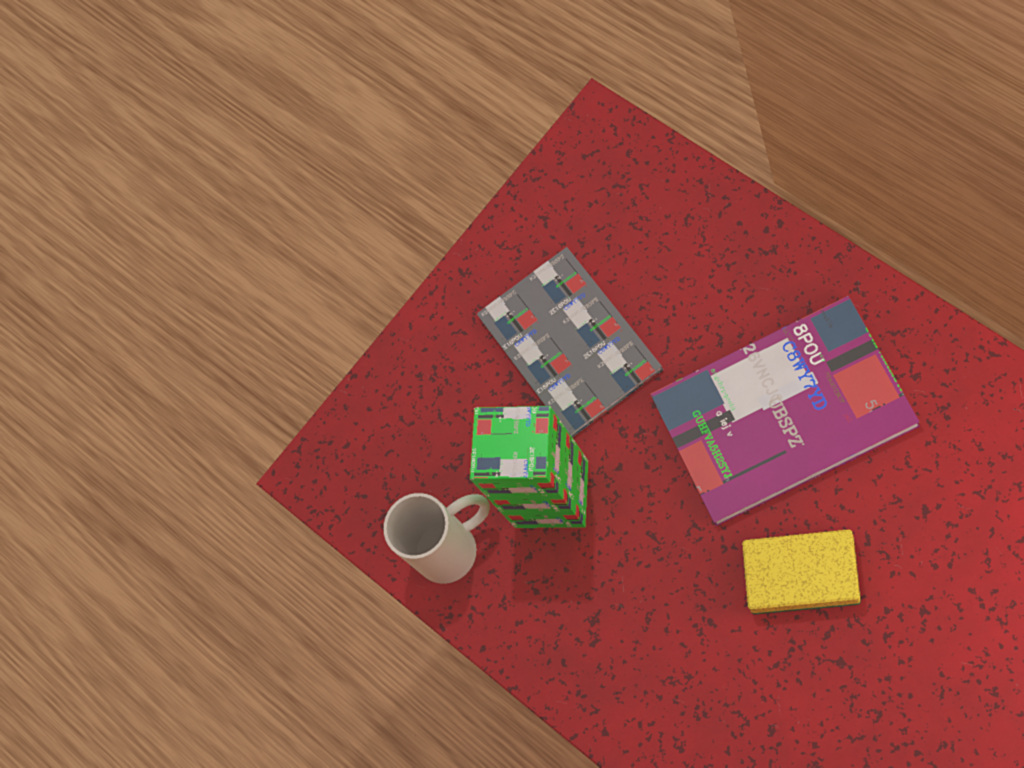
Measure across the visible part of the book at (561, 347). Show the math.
Real span ≈ 12.0 cm
Opposite edges: (524, 375), (614, 308)
Apparent span = √((614 - 524)² + (375 - 308)²) = 112 px
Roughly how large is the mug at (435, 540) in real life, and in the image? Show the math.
Real span ≈ 8.5 cm
Opposite edges: (435, 581), (437, 500)
Apparent span = √((437 - 435)² + (581 - 500)²) = 81 px
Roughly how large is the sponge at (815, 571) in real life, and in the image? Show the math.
Real span ≈ 10.7 cm
Opposite edges: (746, 578), (856, 567)
Apparent span = √((856 - 746)² + (578 - 567)²) = 111 px
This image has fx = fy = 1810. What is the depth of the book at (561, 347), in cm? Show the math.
Distance from the camera = focal length · real span / apparent span = 1810 · 12.0 / 112 = 193.9 cm
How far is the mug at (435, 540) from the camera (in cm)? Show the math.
Distance from the camera = focal length · real span / apparent span = 1810 · 8.5 / 81 = 189.9 cm
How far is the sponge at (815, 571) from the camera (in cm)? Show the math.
Distance from the camera = focal length · real span / apparent span = 1810 · 10.7 / 111 = 174.5 cm
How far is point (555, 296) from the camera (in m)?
1.937
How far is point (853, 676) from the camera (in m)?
1.740
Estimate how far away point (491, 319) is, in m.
1.947
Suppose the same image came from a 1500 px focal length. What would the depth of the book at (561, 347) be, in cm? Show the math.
Distance from the camera = focal length · real span / apparent span = 1500 · 12.0 / 112 = 160.7 cm
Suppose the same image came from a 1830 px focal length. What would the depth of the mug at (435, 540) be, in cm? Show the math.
Distance from the camera = focal length · real span / apparent span = 1830 · 8.5 / 81 = 192.0 cm
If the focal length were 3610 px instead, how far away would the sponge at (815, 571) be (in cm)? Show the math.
Distance from the camera = focal length · real span / apparent span = 3610 · 10.7 / 111 = 348.0 cm
